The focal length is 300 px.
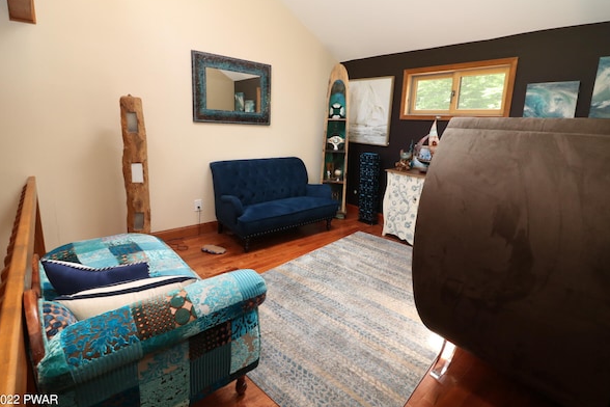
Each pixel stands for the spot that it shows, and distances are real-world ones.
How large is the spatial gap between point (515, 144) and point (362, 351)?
54.5 inches

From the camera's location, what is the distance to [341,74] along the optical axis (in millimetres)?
4107

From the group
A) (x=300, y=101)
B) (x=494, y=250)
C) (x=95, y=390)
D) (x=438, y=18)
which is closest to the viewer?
(x=95, y=390)

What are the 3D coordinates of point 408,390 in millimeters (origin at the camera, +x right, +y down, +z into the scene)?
(528, 955, 1518)

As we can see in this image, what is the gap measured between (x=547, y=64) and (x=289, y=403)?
137 inches

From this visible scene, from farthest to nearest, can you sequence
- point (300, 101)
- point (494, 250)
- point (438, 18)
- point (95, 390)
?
point (300, 101) > point (438, 18) > point (494, 250) > point (95, 390)

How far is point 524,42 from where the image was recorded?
9.14 ft

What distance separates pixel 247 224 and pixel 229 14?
7.58ft

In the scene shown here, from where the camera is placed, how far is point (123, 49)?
2693 millimetres

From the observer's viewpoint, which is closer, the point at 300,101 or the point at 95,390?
the point at 95,390

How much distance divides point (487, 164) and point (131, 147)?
2599mm

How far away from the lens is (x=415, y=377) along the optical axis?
63.0 inches

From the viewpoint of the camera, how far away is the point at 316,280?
256 cm

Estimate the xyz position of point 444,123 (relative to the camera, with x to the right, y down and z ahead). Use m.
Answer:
(1.65, -0.95, 3.43)

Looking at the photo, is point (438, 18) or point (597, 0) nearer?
point (597, 0)

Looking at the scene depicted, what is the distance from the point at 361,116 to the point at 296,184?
56.8 inches

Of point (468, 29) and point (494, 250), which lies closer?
point (494, 250)

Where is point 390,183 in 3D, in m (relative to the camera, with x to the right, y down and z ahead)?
(1.03, -0.24, 3.52)

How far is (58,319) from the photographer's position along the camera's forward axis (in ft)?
3.05

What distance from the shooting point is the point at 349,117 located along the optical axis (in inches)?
167

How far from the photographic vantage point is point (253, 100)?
3.61 meters

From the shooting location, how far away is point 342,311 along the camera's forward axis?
7.04 ft

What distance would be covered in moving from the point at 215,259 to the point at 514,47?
3.61 m
